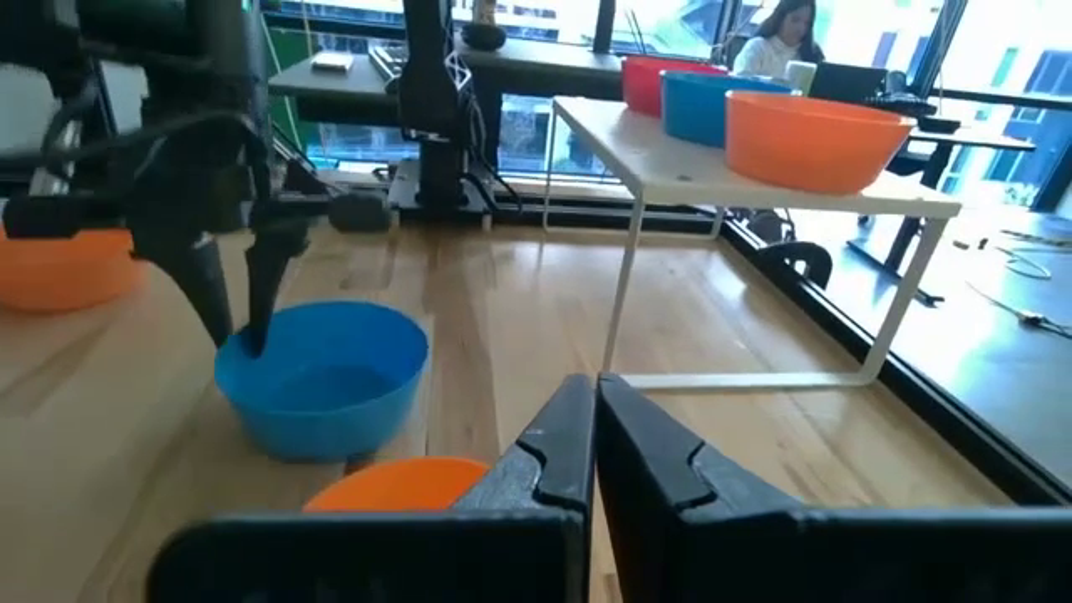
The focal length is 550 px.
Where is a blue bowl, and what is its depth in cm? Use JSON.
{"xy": [322, 396], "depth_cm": 35.4}
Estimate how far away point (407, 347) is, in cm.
35.3
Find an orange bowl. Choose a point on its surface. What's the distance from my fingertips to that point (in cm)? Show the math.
Where the fingertips would meet: at (600, 400), depth ≈ 10.9 cm
Orange bowl: at (813, 144), depth ≈ 33.4 cm
Forward = object depth − fingertip depth = 33.4 − 10.9 = 22.5 cm
Right of the fingertips ≈ 15.2 cm
Down from the fingertips ≈ -11.7 cm
Straight-line distance = √(forward² + right² + down²) = √(22.5² + 15.2² + (-11.7)²) = 29.6 cm
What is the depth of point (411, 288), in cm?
49.9
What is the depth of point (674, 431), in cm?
8.0
